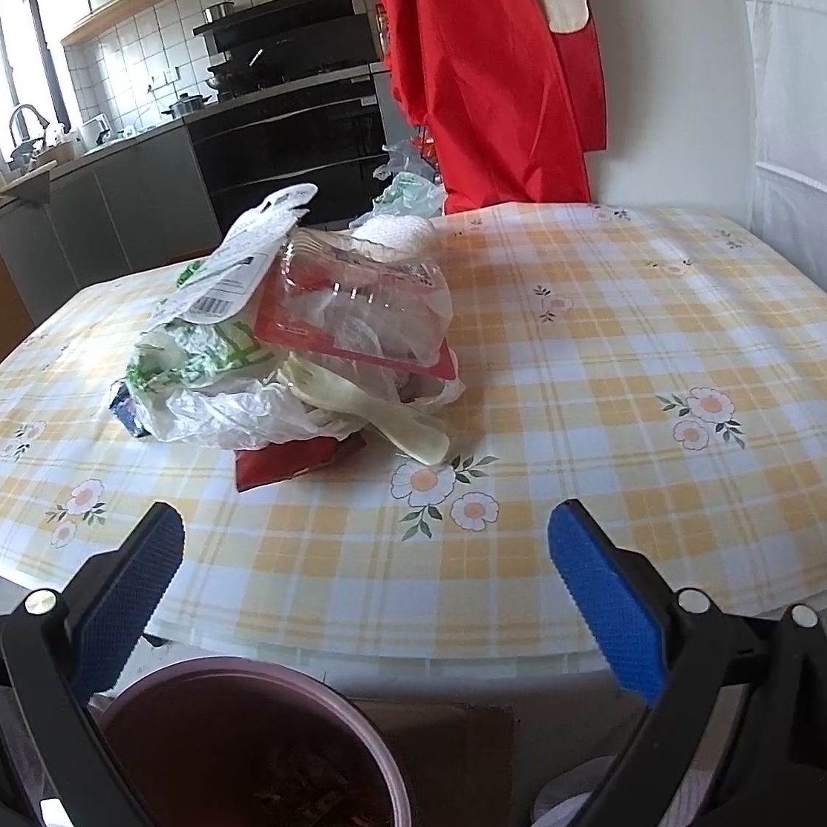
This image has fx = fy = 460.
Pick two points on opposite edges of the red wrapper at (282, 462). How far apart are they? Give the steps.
True span ≈ 8.1 cm
Endpoints: (235, 472), (361, 448)
Span in the image = sqrt((361 - 235)^2 + (472 - 448)^2) = 128 px
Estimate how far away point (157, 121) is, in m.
2.271
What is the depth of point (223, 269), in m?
0.319
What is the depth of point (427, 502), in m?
0.257
